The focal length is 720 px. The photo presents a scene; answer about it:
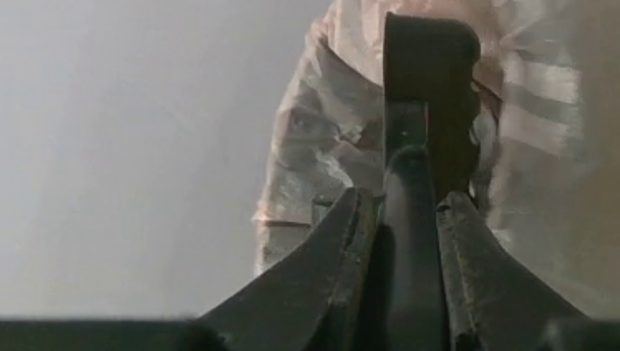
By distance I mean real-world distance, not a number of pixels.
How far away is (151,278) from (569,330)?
29.18 inches

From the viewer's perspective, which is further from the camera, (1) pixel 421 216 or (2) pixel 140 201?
(2) pixel 140 201

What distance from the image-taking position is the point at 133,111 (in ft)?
2.171

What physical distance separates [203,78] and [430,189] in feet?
1.724

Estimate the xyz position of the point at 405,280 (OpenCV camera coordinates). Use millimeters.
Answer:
(15, 16, 110)

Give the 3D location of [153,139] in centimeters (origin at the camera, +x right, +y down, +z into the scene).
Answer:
(-13.9, -3.4, 67.8)

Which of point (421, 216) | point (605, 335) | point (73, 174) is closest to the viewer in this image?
point (605, 335)

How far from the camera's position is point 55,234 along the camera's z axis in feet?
2.311

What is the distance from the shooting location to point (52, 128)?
65.4 centimetres

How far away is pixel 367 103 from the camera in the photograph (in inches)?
15.08

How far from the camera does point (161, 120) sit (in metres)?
0.671

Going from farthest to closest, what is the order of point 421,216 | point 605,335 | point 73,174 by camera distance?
point 73,174
point 421,216
point 605,335

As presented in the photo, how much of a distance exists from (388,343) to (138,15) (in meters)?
0.566

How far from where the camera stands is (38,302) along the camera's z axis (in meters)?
0.735

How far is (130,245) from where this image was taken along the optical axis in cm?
72.7

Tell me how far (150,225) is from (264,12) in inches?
9.29

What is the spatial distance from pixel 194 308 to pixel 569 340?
30.24 inches

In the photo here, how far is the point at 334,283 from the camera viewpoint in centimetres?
9.5

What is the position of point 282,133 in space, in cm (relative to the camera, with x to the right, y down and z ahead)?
(-1.4, -2.4, 40.0)

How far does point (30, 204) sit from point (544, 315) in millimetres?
662

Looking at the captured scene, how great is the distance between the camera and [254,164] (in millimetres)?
714

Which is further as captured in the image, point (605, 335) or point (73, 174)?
point (73, 174)

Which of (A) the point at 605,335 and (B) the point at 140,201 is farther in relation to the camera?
(B) the point at 140,201
